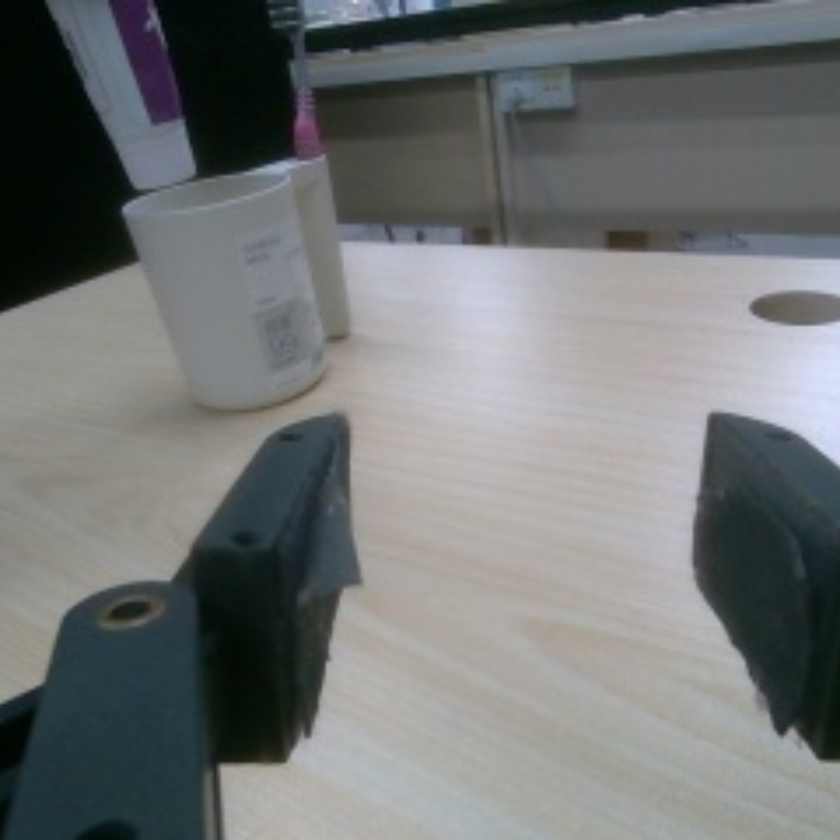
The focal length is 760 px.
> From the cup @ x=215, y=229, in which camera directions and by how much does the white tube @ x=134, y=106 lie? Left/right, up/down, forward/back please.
left 2.5 centimetres; up 4.3 centimetres; back 2.1 centimetres
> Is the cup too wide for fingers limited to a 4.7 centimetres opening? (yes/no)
yes
